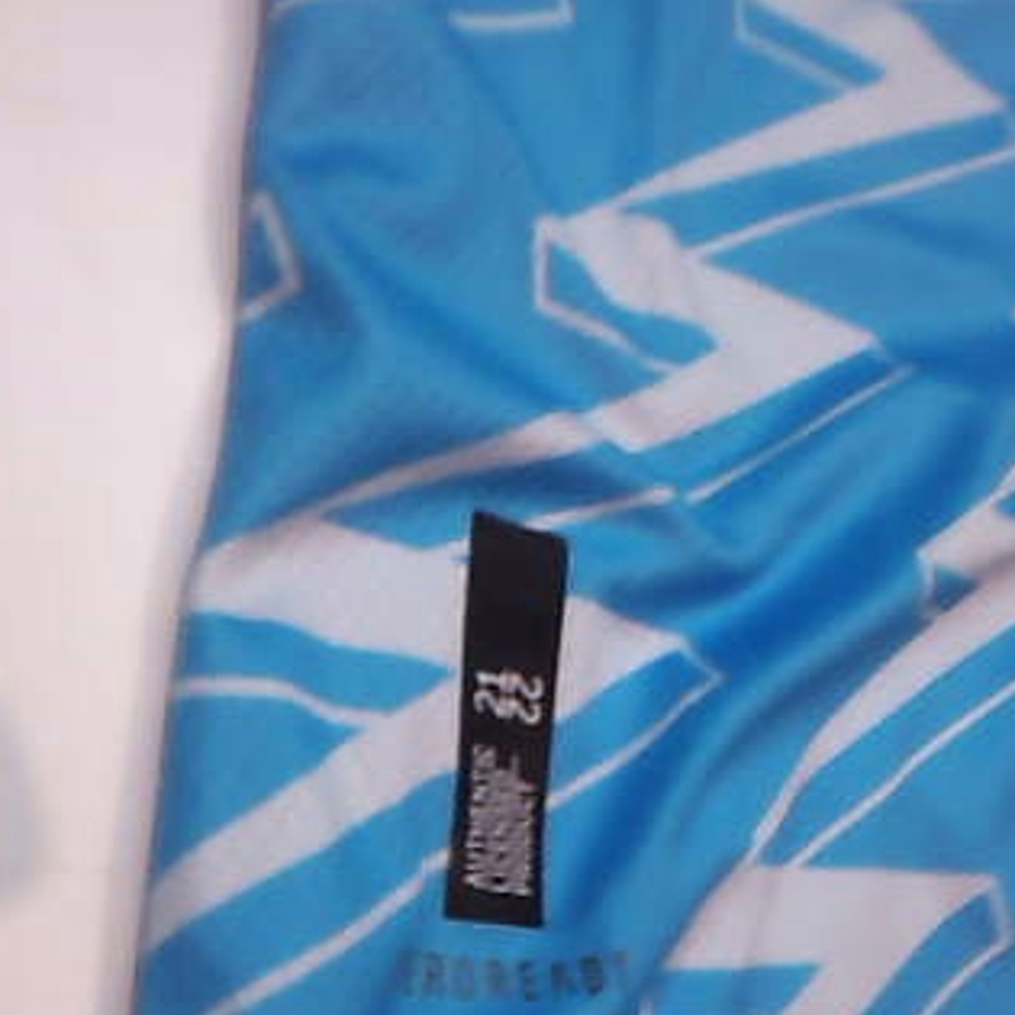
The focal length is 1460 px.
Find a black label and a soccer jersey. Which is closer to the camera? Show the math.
Black label: pixel (513, 565), depth: about 19.9 cm
Soccer jersey: pixel (852, 636), depth: about 24.5 cm
Compare the depths: 19.9 < 24.5
Closer to the camera: black label
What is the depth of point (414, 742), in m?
0.184
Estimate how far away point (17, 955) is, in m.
0.151
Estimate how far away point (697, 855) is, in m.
0.217
